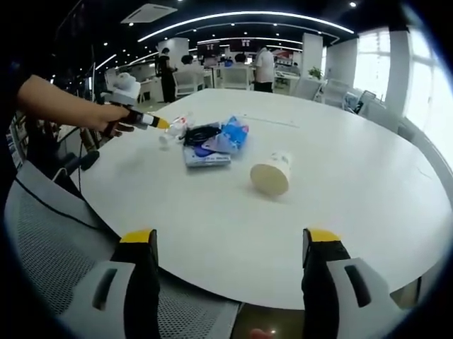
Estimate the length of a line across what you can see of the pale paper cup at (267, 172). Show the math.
Actual size: about 7.4 cm
Endpoints: (250, 170), (290, 175)
Apparent size = sqrt((290 - 250)^2 + (175 - 170)^2) = 40 px
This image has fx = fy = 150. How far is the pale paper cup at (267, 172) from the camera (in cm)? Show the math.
Depth = focal length * actual size / apparent size = 150 * 7.4 / 40 = 27.8 cm
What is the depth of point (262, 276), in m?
0.162
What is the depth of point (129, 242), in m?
0.078
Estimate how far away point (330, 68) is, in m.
3.738
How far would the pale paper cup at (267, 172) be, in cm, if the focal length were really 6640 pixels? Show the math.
Depth = focal length * actual size / apparent size = 6640 * 7.4 / 40 = 1228.4 cm
